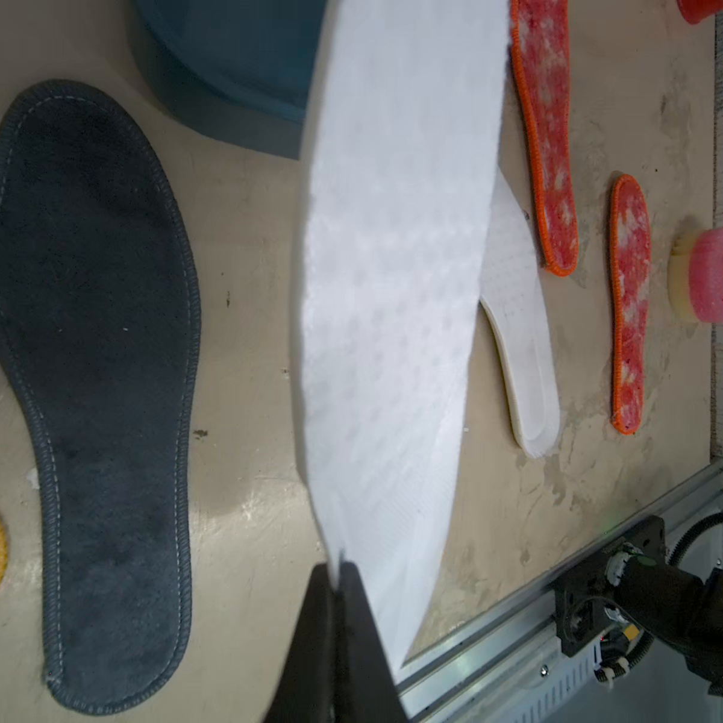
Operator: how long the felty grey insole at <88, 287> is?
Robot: ~26.2 centimetres
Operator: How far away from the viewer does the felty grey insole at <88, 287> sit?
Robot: ~17.5 centimetres
